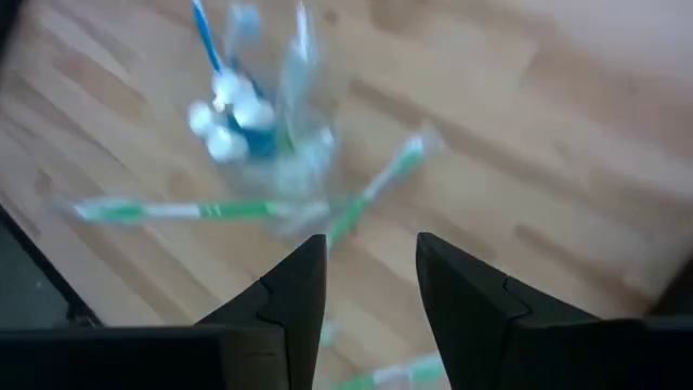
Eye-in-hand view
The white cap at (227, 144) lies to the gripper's left.
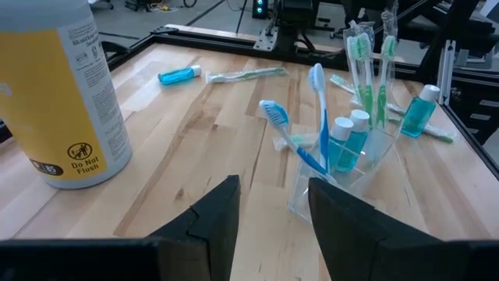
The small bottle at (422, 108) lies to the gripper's right.
